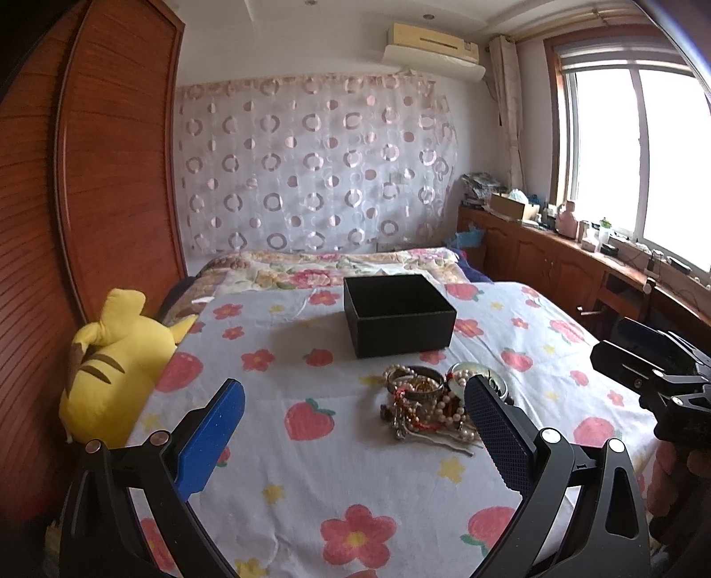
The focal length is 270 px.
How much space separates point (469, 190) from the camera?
6.818ft

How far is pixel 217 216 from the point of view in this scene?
1920 millimetres

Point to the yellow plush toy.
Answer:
(116, 360)

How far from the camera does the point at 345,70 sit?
1560mm

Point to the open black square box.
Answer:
(398, 315)

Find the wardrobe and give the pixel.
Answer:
[120, 169]

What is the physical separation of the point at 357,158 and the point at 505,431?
218.5 cm

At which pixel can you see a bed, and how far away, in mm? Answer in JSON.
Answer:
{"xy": [285, 471], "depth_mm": 192}

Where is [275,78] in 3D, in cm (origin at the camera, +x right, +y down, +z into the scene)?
(-60.8, -171.2, 150.8)

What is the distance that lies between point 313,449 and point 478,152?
8.527ft

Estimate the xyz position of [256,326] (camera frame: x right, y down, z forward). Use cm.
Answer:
(-14.8, 3.6, 39.3)

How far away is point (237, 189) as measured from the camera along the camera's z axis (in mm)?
1864

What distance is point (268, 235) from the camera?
6.830ft

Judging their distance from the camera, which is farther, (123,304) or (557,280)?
(557,280)

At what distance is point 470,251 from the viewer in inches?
74.68

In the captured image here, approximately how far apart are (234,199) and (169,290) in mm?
1143

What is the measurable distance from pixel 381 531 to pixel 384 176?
222.1cm

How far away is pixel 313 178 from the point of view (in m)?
1.942

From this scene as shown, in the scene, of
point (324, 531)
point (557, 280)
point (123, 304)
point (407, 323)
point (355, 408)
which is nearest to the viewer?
point (324, 531)

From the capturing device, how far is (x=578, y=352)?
1.050ft

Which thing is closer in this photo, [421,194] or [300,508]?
[300,508]
